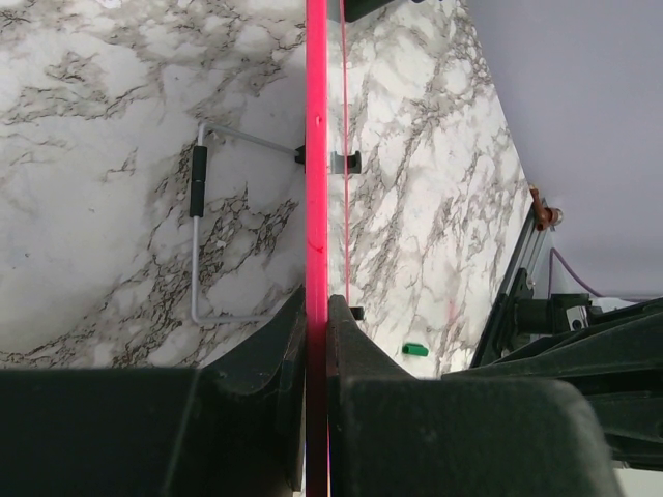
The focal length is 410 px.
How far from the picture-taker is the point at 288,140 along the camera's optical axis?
0.377 meters

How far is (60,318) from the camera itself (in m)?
0.239

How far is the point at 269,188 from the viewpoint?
358 millimetres

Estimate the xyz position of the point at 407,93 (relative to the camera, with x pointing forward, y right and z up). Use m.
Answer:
(0.535, 0.097, 0.211)

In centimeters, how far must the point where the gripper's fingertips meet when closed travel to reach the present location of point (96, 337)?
17.9

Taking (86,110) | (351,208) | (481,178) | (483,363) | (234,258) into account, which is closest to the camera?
(86,110)

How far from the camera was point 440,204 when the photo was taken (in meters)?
0.577

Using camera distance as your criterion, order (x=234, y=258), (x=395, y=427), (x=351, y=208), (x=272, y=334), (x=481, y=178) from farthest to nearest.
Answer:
(x=481, y=178)
(x=351, y=208)
(x=234, y=258)
(x=272, y=334)
(x=395, y=427)

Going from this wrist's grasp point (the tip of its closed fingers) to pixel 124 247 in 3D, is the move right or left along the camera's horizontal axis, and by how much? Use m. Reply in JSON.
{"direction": "left", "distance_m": 0.133}

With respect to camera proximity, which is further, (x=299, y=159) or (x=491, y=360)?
(x=491, y=360)

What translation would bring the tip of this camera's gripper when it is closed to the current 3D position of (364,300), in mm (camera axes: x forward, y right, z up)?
(292, 39, -33)

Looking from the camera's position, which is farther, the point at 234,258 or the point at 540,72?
the point at 540,72

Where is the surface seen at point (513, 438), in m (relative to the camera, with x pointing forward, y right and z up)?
(0.031, 0.014, -0.014)

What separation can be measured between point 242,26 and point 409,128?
257mm

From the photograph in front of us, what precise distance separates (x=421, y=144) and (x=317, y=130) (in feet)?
1.518

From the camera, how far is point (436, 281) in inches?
21.78

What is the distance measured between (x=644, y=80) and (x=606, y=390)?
0.723 m

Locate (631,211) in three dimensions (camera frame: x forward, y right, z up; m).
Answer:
(0.811, 0.601, 0.084)

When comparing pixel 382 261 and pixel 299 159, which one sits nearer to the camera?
pixel 299 159

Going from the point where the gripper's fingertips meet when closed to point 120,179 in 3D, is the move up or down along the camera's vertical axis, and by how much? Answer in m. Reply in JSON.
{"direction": "up", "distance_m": 0.068}

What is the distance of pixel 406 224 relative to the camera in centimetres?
51.0

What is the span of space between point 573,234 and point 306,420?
0.982 metres

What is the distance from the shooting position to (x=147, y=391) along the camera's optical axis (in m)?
0.034

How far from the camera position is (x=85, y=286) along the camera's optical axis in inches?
9.82

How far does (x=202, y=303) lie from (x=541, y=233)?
0.799m

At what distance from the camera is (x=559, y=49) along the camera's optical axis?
0.685 meters
